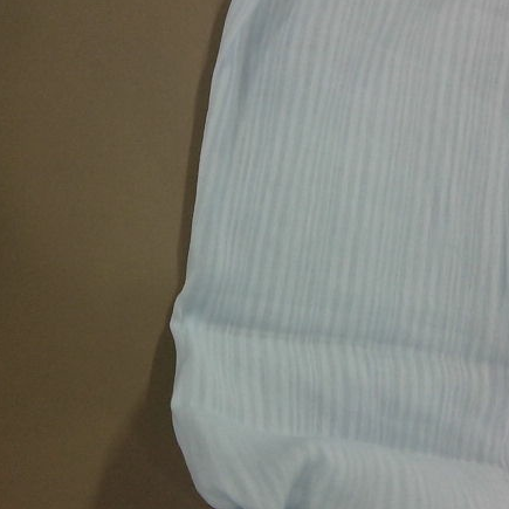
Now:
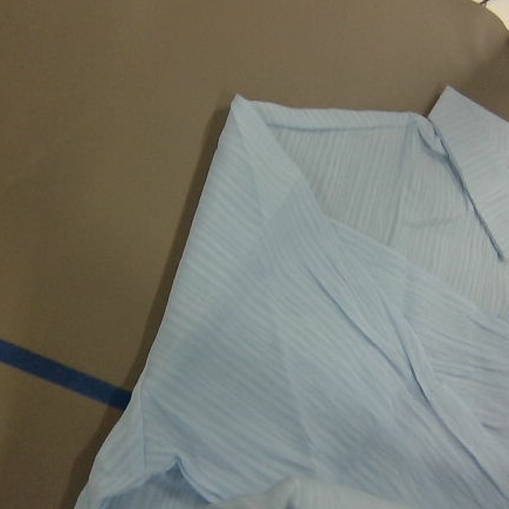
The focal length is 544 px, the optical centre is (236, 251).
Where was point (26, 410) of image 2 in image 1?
out of view
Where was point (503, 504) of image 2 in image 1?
out of view
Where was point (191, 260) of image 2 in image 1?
out of view
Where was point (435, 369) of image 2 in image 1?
out of view
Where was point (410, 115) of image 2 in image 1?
out of view
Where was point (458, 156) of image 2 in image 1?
out of view
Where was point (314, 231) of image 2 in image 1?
out of view
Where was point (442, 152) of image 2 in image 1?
out of view
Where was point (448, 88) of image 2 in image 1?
out of view
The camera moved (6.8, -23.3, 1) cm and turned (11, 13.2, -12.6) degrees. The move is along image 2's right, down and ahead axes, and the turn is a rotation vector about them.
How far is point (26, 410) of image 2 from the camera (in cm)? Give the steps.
In image 1: out of view, so can't triangulate
Depth ~ 26.7 cm
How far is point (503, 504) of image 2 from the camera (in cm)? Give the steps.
In image 1: out of view, so can't triangulate
Depth ~ 35.8 cm
